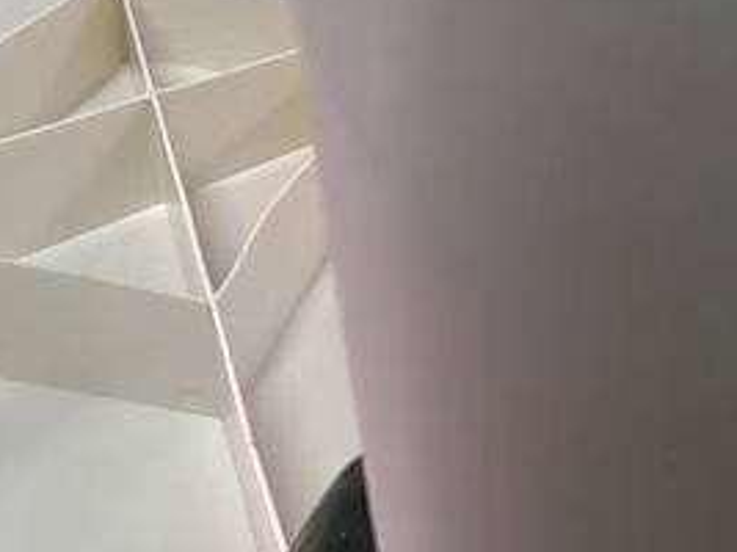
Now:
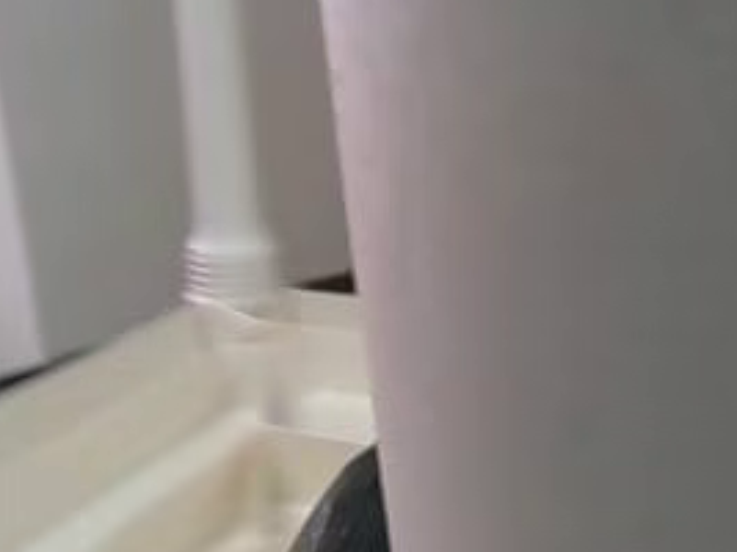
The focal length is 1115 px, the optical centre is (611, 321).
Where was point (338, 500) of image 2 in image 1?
on the gripper
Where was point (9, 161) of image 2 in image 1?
out of view
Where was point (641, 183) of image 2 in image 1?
out of view
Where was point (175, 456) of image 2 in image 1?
out of view
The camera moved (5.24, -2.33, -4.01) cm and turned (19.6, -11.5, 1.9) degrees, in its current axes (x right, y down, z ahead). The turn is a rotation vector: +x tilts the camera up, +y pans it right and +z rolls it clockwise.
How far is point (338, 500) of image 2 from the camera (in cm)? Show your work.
Same point in image 1: it moves with the camera, so can't triangulate
Depth ≈ 7.1 cm
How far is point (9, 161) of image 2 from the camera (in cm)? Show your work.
Same point in image 1: out of view, so can't triangulate
Depth ≈ 86.4 cm
